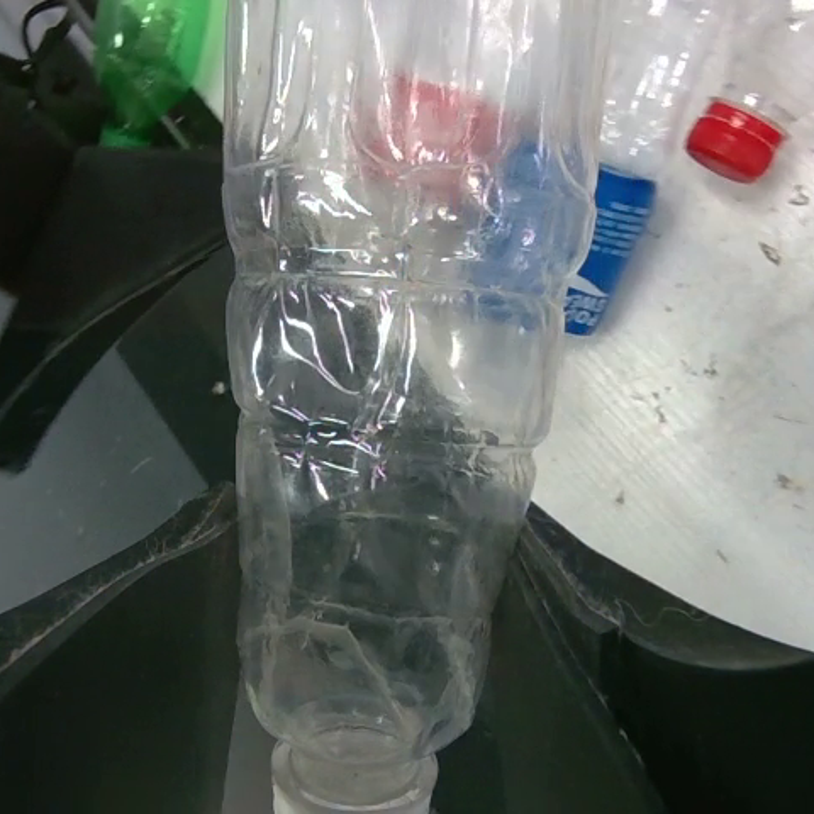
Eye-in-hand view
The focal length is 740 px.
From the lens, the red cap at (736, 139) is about 268mm away.
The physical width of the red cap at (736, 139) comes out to 30mm.
